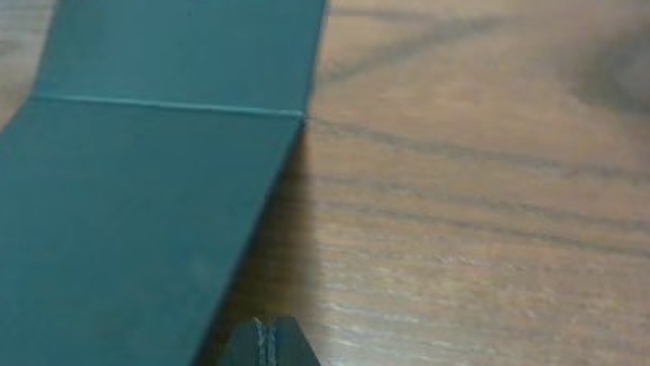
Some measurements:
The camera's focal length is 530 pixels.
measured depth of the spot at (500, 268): 0.217 m
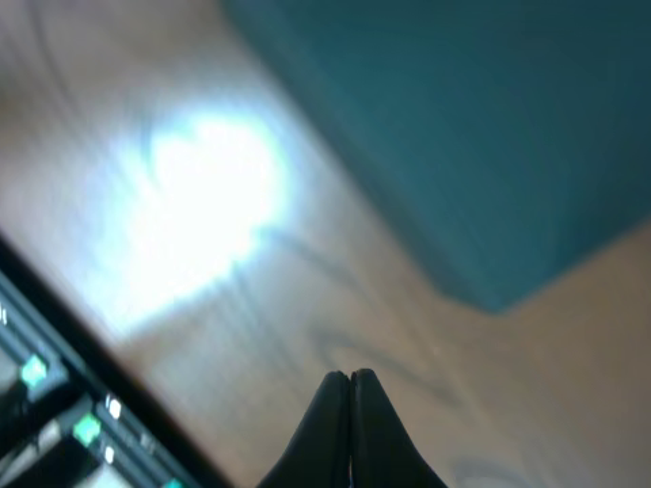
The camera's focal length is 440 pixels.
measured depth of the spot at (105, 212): 0.332 m
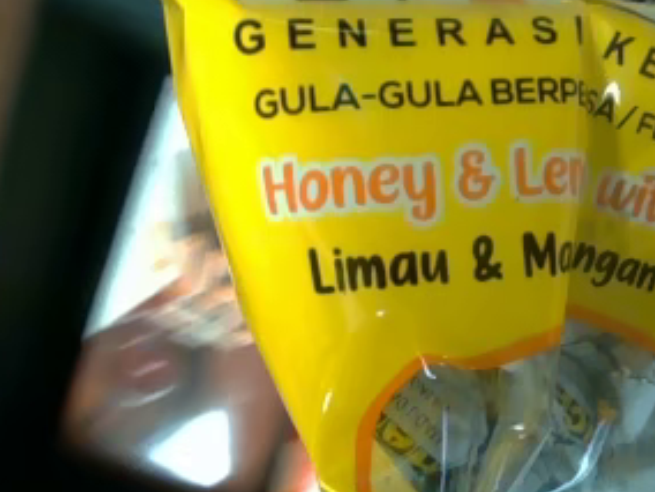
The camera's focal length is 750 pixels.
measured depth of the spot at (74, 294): 0.304 m
